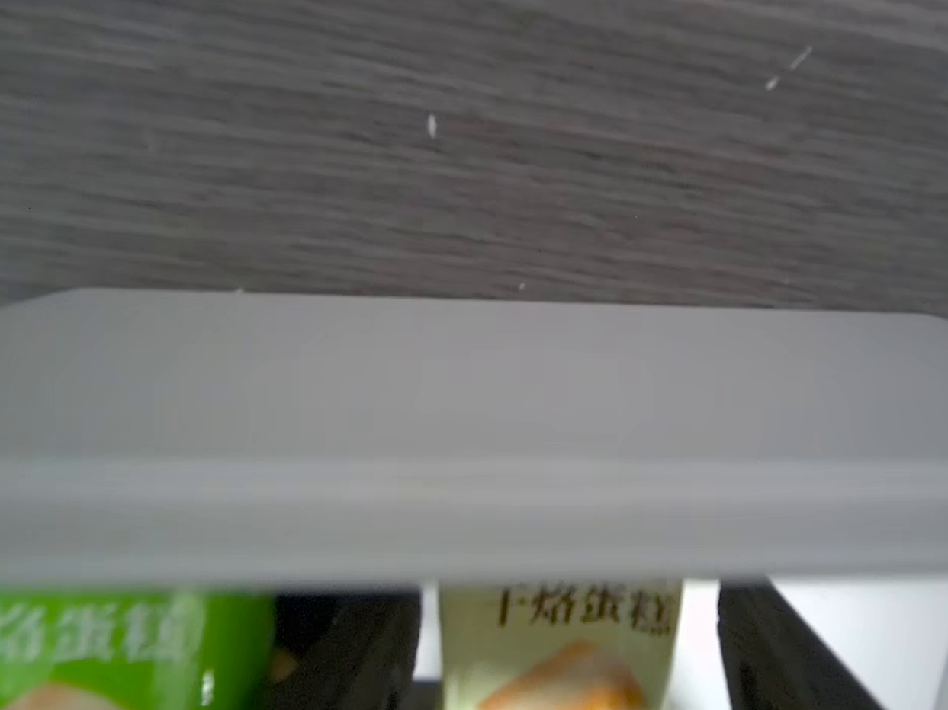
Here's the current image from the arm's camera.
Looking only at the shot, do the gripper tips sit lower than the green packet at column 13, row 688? No.
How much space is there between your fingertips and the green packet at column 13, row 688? Close to 7.3 centimeters.
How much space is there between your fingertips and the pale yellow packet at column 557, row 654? Close to 1.8 centimeters.
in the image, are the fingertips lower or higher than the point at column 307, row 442 In the image, the fingertips appear lower than the point at column 307, row 442.
